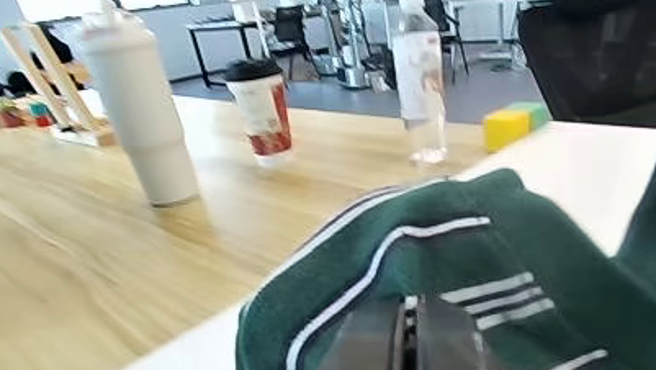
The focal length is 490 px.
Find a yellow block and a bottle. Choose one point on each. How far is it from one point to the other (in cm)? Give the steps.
Yellow block: pixel (504, 125), depth: about 64.0 cm
Bottle: pixel (417, 40), depth: about 59.7 cm
Offset in the image plane: about 14.6 cm
Depth offset = 64.0 - 59.7 = 4.3 cm
Straight-line distance = sqrt(offset in the image plane^2 + depth offset^2) = sqrt(14.6^2 + 4.3^2) = 15.2 cm
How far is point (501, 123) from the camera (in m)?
0.641
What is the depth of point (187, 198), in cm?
62.2
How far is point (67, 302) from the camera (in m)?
0.443
